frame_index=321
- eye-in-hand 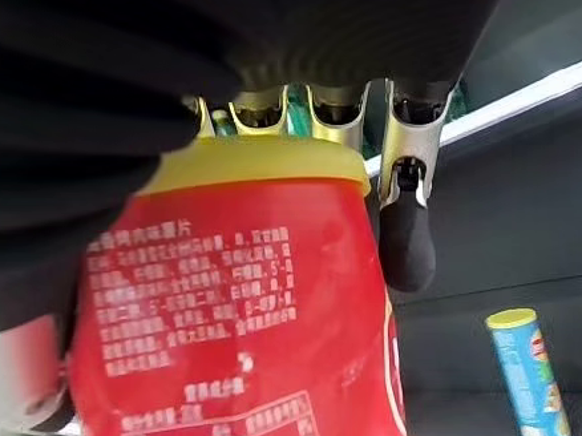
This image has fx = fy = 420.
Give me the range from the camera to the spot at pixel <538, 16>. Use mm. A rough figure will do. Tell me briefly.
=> Estimated at 612 mm.
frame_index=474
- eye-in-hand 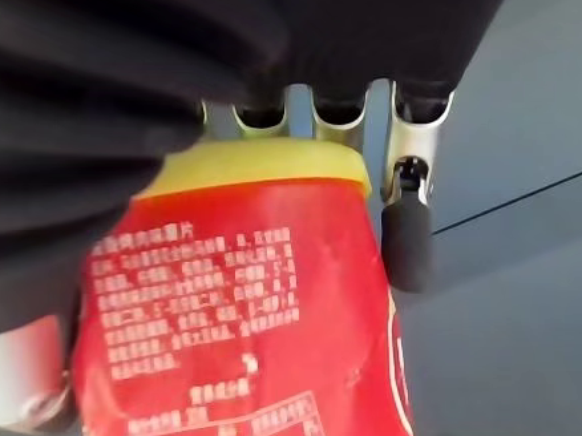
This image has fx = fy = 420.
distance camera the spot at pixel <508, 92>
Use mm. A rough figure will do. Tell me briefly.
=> 276 mm or so.
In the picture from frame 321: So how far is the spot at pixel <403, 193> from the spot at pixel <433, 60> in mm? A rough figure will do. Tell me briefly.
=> Somewhere around 55 mm.
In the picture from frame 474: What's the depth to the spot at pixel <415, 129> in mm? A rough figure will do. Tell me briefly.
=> 117 mm or so.
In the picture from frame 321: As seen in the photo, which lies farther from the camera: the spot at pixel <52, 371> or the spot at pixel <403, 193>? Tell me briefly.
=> Farther: the spot at pixel <403, 193>
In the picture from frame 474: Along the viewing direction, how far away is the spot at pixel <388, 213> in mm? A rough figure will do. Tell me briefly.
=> About 120 mm from the camera.
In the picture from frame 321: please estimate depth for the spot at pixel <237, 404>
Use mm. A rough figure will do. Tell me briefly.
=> 76 mm from the camera.
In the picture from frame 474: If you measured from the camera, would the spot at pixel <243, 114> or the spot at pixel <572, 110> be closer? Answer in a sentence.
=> The spot at pixel <243, 114> is the nearer one.
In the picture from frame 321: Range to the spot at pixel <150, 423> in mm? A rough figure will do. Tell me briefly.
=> 74 mm or so.
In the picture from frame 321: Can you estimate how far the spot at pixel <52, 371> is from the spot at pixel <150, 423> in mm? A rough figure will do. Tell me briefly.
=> About 20 mm, straight-line.
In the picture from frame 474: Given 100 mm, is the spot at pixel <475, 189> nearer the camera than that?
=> no
